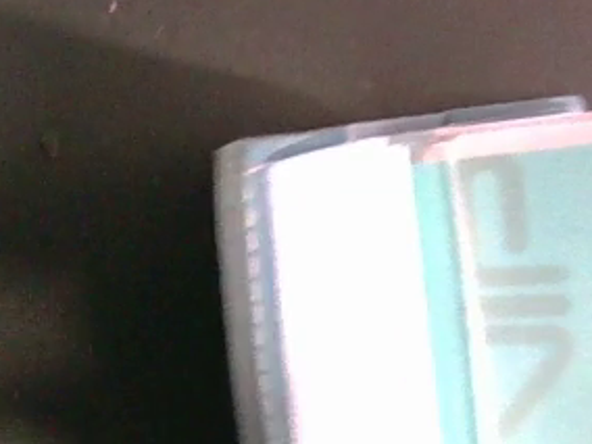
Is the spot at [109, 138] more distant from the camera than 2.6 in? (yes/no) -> Yes.
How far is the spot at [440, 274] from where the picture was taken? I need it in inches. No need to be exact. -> 6 in.
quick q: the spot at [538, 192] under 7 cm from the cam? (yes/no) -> No.
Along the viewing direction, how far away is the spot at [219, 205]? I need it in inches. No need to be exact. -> 6 in.
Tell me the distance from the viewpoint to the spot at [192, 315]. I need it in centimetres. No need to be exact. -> 14 cm.
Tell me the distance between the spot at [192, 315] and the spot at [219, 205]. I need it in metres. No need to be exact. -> 0.02 m.
